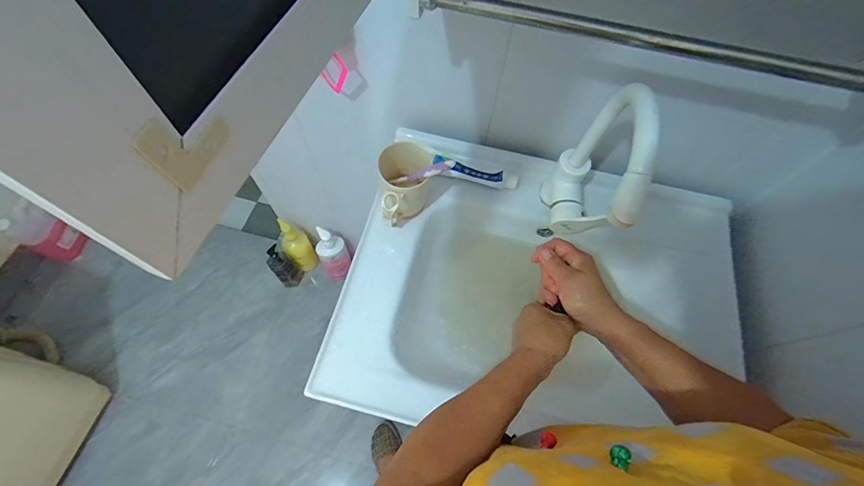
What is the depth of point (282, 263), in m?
1.242
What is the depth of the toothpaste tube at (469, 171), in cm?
67.5
